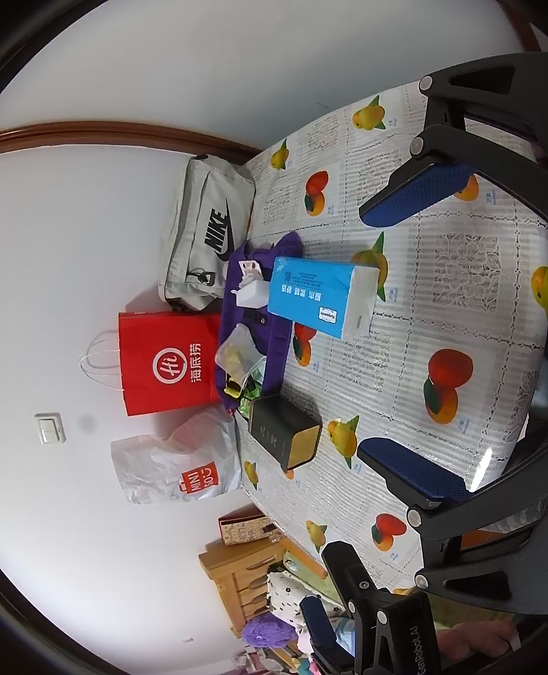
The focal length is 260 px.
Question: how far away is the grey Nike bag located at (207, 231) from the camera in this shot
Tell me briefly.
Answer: Roughly 20.3 inches from the viewpoint.

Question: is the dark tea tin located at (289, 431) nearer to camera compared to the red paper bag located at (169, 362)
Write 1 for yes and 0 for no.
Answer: 1

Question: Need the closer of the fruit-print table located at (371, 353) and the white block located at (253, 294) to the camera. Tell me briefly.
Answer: The closer one is the fruit-print table.

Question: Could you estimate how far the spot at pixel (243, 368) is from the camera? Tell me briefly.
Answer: 19.3 inches, roughly.

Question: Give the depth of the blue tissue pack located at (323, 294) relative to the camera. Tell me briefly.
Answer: Close to 12.2 inches.

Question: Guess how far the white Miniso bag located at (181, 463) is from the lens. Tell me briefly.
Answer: 20.0 inches, roughly.

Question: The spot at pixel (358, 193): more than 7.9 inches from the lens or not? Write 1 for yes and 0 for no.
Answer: 1

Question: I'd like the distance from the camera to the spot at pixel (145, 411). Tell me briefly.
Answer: Depth: 21.0 inches.

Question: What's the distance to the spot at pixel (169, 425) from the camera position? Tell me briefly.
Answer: About 26.8 inches from the camera.

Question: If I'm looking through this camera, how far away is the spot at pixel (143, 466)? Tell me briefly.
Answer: 18.2 inches.

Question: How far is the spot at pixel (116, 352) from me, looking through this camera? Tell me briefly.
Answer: It's roughly 22.8 inches from the lens.

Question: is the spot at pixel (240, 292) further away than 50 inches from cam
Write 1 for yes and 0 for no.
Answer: 0

